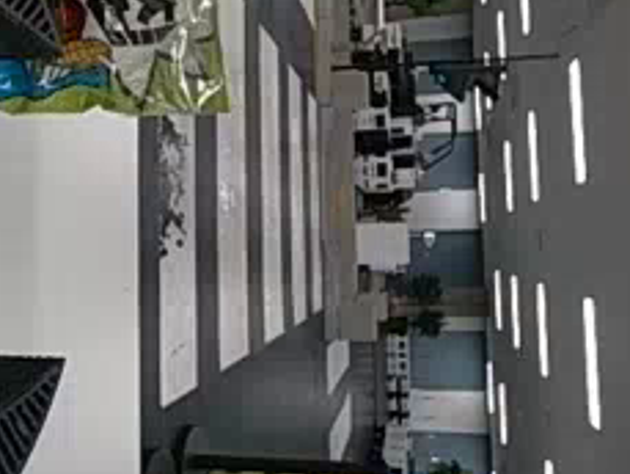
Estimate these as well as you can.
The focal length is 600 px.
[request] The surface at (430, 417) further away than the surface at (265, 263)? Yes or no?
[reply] Yes
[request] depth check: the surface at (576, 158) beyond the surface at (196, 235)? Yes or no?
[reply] Yes
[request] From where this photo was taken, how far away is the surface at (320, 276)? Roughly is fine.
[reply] 645 cm
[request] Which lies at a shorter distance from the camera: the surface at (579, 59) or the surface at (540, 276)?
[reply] The surface at (579, 59)
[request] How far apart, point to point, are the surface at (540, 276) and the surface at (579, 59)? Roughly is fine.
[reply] 330 cm
